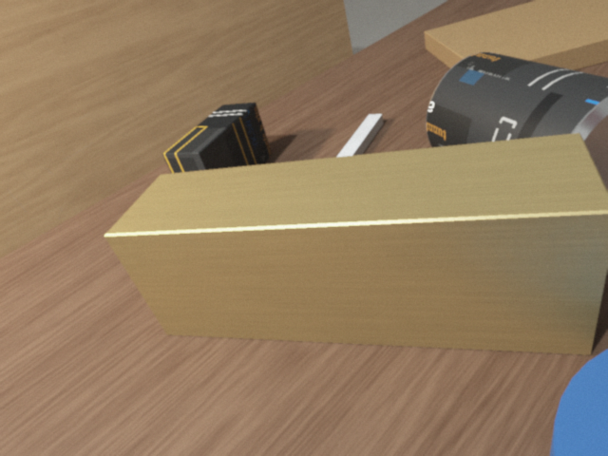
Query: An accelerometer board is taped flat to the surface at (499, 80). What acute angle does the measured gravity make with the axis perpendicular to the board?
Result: 22 degrees
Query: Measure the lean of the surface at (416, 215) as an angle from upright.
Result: 88 degrees
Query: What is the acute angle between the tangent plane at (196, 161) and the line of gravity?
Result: 0 degrees
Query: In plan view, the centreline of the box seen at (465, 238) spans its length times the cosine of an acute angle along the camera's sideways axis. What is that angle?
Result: 15 degrees
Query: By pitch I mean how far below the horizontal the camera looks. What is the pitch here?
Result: 35 degrees
